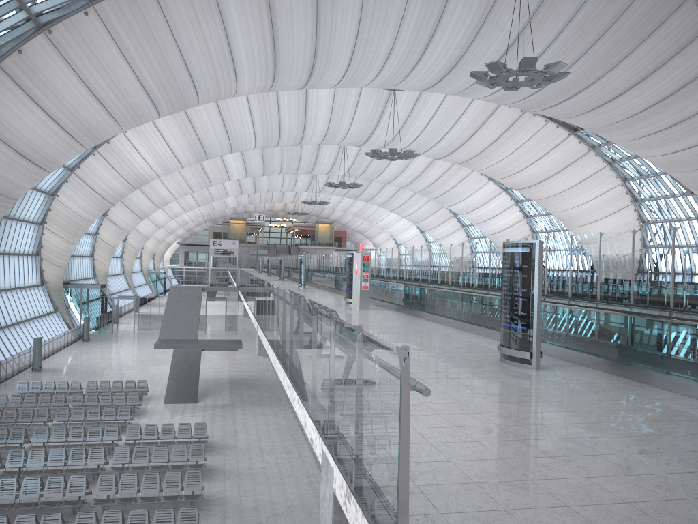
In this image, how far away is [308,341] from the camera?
6.00 meters

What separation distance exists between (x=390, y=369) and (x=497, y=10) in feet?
93.6

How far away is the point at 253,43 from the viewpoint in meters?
27.8

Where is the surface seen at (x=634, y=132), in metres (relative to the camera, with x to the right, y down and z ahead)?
(17.34, -7.88, 36.66)

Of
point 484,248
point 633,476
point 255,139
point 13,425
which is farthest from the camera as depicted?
point 255,139

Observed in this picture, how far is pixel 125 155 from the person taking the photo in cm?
4365

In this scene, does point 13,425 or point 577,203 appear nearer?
point 13,425

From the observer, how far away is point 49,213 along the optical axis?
43318mm

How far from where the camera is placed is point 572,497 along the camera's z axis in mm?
3896

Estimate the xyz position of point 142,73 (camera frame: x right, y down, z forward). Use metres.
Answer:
(-9.27, -8.44, 27.08)

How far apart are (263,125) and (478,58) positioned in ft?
65.5

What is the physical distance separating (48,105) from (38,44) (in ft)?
10.1

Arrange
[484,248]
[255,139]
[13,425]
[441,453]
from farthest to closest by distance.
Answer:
[255,139] → [13,425] → [484,248] → [441,453]

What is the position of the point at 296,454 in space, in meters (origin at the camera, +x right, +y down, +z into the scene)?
(-1.75, 6.46, 20.27)

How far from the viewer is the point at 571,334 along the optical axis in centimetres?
980

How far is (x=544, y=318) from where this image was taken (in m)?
10.6

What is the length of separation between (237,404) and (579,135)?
34692mm

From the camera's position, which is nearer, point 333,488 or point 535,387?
point 333,488

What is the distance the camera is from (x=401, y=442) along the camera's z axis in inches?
114

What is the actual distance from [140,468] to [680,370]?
1485cm

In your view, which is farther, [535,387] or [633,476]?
[535,387]

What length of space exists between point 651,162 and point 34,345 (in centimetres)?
4013

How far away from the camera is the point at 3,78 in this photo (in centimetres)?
2422
